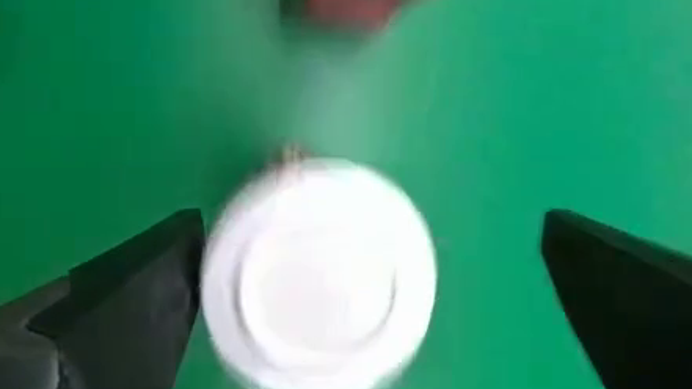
Checking: how far is the white-lidded jar from my camera right now?
A. 11.8 centimetres B. 8.1 centimetres
B. 8.1 centimetres
Left or right: where is the white-lidded jar relative to the jaws?
A. left B. right
A. left
